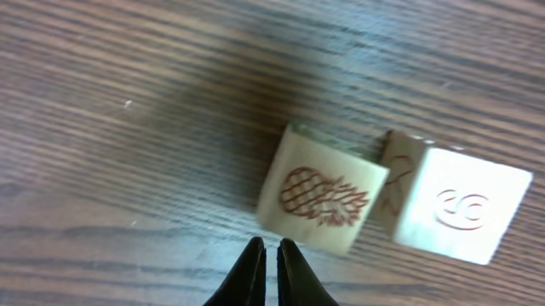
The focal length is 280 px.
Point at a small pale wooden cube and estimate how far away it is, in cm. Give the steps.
Position in the image: (451, 196)
Edge pixels: (430, 251), (461, 154)
Apparent size = sqrt((461 - 430)**2 + (251 - 154)**2) = 102 px
Physical size ~ 3.0 cm
Depth = focal length * physical size / apparent size = 280 * 3.0 / 102 = 8.2 cm
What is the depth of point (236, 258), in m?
0.119
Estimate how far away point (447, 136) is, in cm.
10.3
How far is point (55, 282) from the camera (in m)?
0.126
